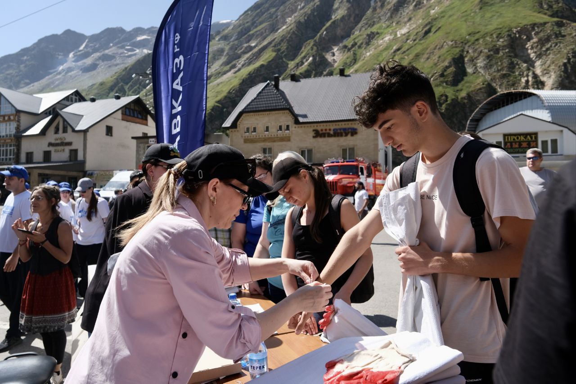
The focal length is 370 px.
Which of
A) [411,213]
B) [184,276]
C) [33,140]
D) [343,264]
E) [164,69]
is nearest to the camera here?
[184,276]

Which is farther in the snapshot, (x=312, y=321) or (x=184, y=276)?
(x=312, y=321)

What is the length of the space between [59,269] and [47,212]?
67 cm

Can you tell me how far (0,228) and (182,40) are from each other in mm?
3726

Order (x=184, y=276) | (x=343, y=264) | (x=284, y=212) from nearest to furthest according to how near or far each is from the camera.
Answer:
(x=184, y=276) < (x=343, y=264) < (x=284, y=212)

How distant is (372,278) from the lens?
3258 millimetres

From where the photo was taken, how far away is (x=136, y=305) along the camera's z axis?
1443 millimetres

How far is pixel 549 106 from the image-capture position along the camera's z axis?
36.6 meters

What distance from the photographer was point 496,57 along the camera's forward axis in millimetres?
62062

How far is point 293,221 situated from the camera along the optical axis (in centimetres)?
332

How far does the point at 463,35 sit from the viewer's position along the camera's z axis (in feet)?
225

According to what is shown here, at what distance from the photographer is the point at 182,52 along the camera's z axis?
425cm

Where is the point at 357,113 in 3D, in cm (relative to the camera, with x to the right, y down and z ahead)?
(39, -44, 210)

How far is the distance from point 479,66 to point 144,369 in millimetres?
73025

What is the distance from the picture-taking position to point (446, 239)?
181cm

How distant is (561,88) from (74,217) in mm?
65540

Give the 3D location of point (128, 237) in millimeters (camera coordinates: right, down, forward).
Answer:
(-733, 209, 1706)

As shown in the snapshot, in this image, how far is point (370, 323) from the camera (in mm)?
1872

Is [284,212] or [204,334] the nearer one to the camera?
[204,334]

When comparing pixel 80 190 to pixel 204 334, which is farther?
pixel 80 190

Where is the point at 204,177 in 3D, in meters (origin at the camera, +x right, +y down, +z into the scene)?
(-0.38, -0.07, 1.71)

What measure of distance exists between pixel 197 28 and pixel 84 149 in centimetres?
4179

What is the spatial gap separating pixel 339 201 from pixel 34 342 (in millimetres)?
4815
